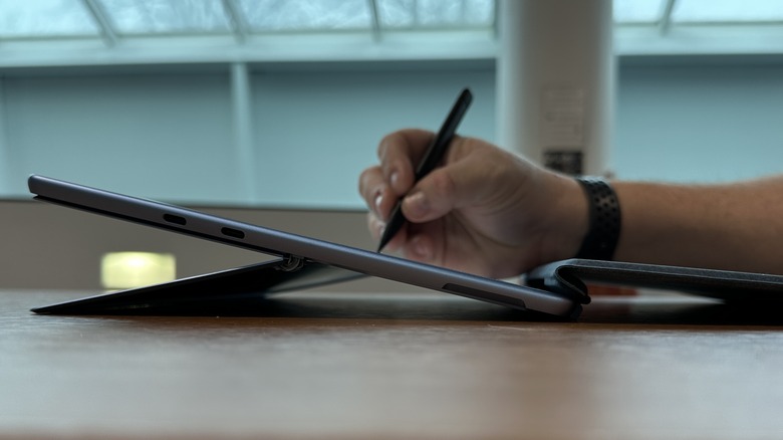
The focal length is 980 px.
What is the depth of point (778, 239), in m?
0.520
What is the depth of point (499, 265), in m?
0.568
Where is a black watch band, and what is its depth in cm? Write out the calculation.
Position in the image: (600, 220)
Edge pixels: (599, 178), (601, 259)
Apparent span = sqrt((601 - 599)**2 + (259 - 178)**2) = 81 px
Physical span ~ 4.5 cm
Depth = focal length * physical span / apparent span = 980 * 4.5 / 81 = 54.4 cm
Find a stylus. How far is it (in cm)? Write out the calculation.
Position in the image: (430, 161)
Edge pixels: (377, 249), (470, 90)
Apparent span = sqrt((470 - 377)**2 + (249 - 90)**2) = 184 px
Physical span ~ 10.2 cm
Depth = focal length * physical span / apparent span = 980 * 10.2 / 184 = 54.3 cm
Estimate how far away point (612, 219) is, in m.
0.535
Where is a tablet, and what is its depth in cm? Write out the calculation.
Position in the image: (277, 271)
Edge pixels: (32, 191), (586, 299)
Apparent span = sqrt((586 - 32)**2 + (299 - 191)**2) = 564 px
Physical span ~ 19.3 cm
Depth = focal length * physical span / apparent span = 980 * 19.3 / 564 = 33.5 cm
